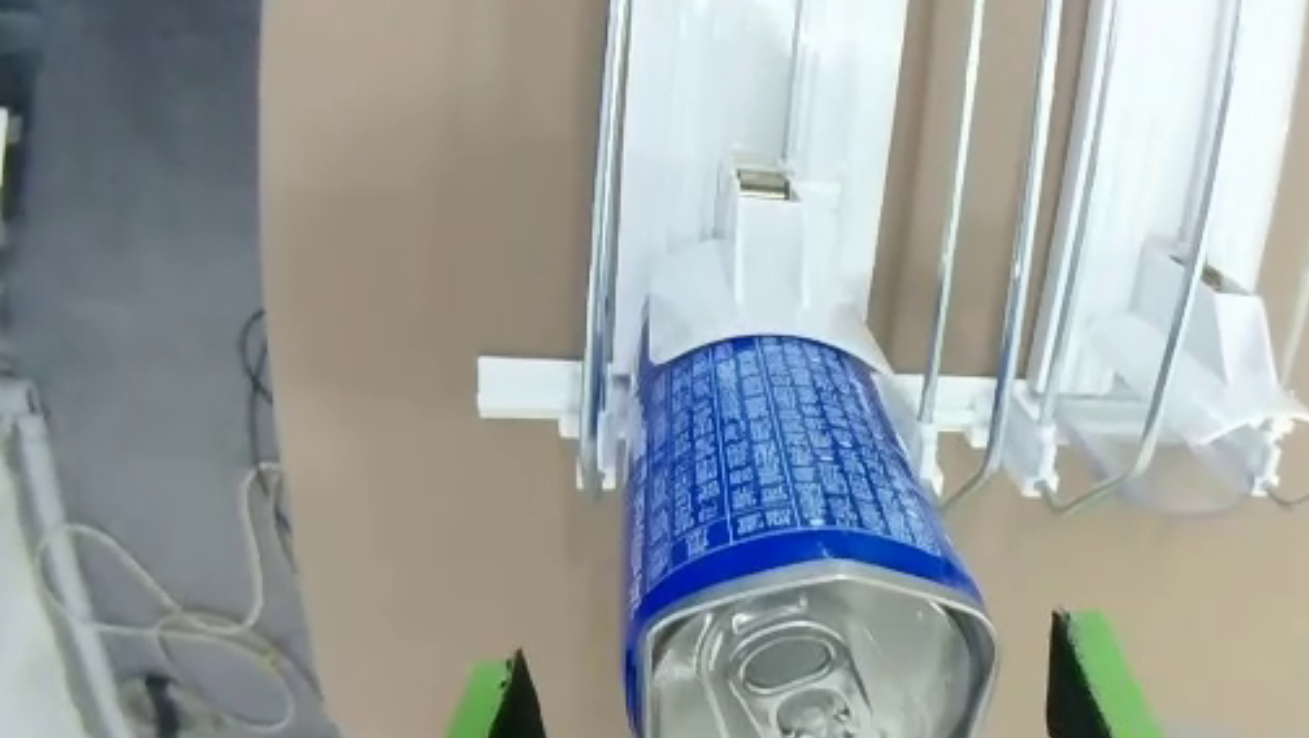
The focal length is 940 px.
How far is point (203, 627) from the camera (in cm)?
129.9
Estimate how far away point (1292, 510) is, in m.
0.297
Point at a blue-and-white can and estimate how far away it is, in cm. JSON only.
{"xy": [793, 557], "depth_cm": 11.2}
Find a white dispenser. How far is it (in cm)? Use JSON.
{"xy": [777, 37], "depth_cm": 21.1}
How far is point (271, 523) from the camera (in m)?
1.244
